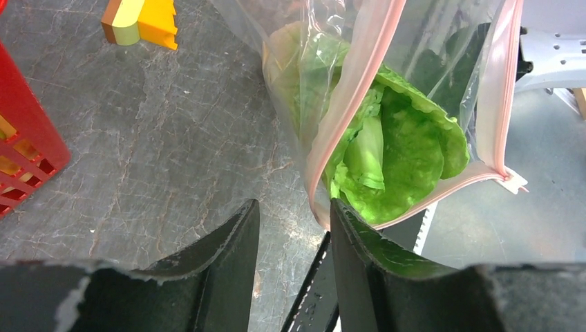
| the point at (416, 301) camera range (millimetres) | 46 |
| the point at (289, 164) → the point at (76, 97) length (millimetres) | 232 |
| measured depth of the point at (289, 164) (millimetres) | 363 |
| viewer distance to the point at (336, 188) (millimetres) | 171 |
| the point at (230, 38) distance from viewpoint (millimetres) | 373 |
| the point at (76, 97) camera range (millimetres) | 295 |
